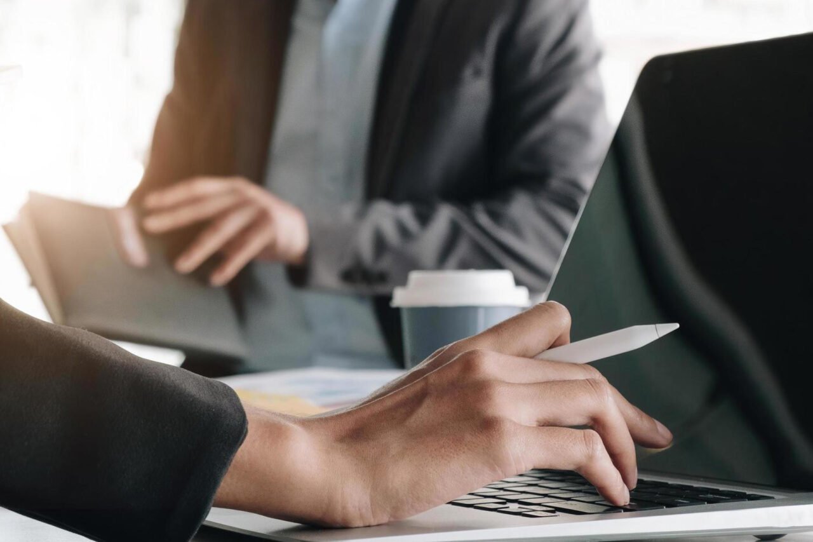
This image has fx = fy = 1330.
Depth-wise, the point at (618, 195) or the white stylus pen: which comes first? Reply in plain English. Out of the point at (618, 195) and the white stylus pen, closest to the camera is the white stylus pen.
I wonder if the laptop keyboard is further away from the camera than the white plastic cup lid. nope
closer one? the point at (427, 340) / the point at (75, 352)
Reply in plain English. The point at (427, 340) and the point at (75, 352) differ in depth, and the closer of them is the point at (75, 352).
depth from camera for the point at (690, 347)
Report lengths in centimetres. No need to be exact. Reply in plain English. The distance between the lens and the point at (690, 347) is 81 cm.
